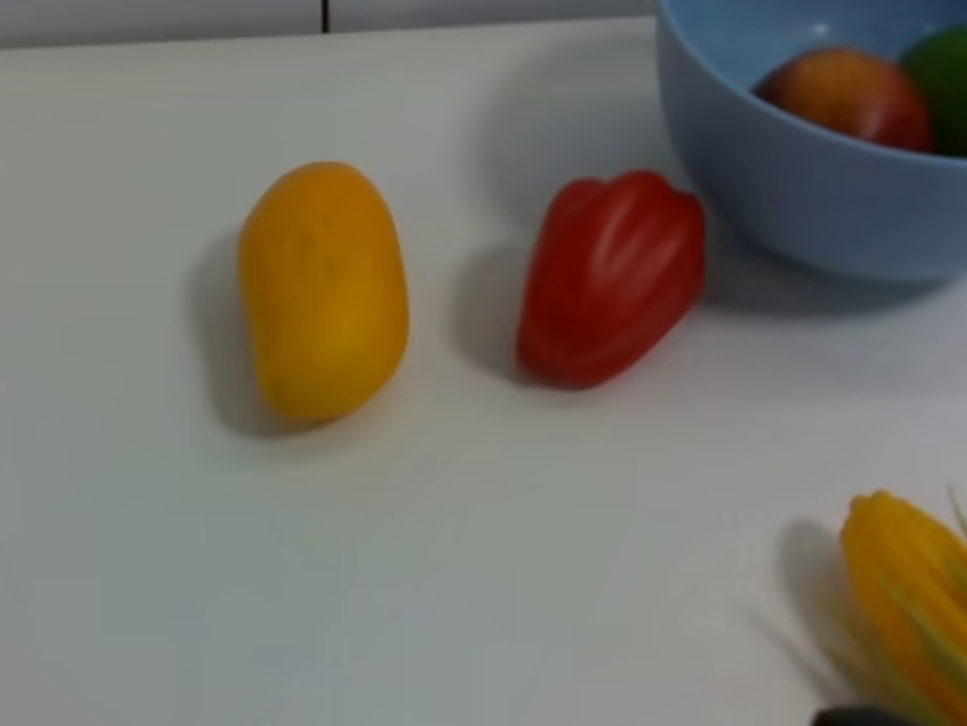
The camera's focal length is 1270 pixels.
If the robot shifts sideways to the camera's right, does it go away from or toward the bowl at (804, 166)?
Toward
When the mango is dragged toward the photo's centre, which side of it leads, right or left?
Right
